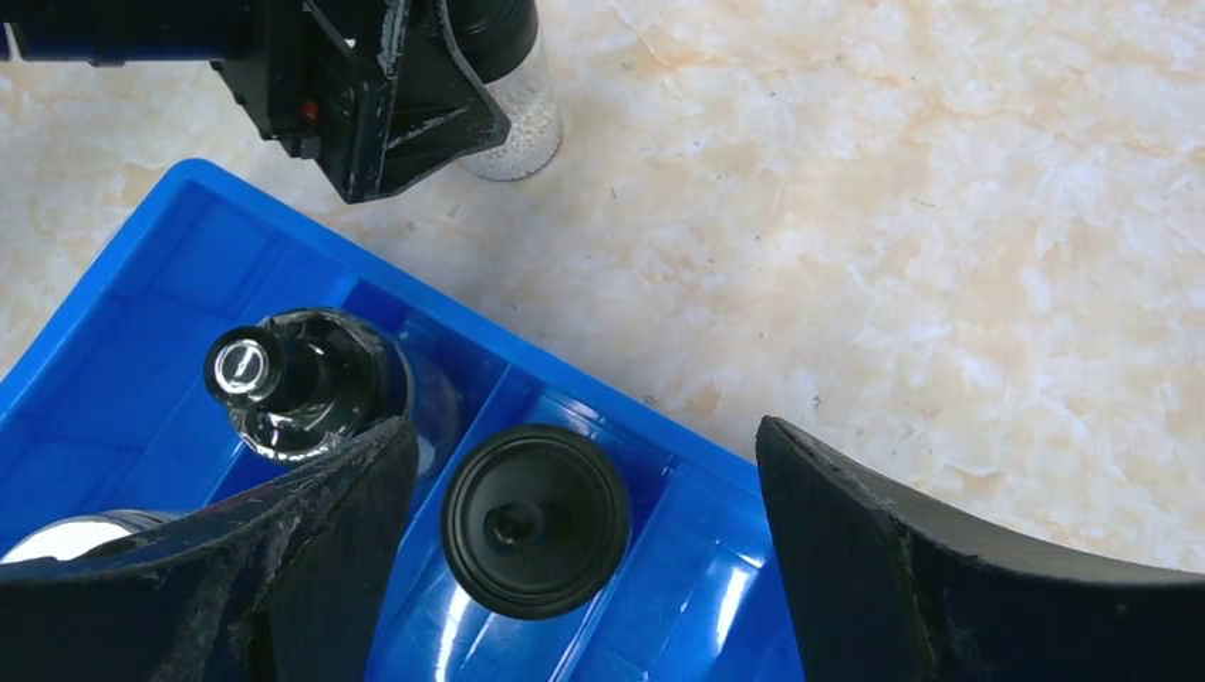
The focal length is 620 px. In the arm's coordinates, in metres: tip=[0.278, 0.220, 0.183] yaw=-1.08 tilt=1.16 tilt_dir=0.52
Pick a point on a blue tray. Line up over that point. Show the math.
Blue tray: at (118, 439)
Where the gripper would land: (597, 454)
Offset right in the image ≈ -0.242 m
Offset up in the image ≈ 0.017 m
Image right, in the arm's axes = (cos(yaw), sin(yaw)) = (cos(-1.08), sin(-1.08)) = (0.471, -0.882)
Image up, in the arm's axes = (-sin(yaw), cos(yaw)) = (0.882, 0.471)
Move = offset right × image right + offset up × image up = -0.242 × (0.471, -0.882) + 0.017 × (0.882, 0.471) = (-0.099, 0.221) m
Target = tip + move = (0.278, 0.220) + (-0.099, 0.221) = (0.179, 0.441) m
Length of the move = √((-0.099)² + 0.221²) = 0.242 m
Already lined up (within 0.02 m)? 0.242 ≥ 0.02, so no
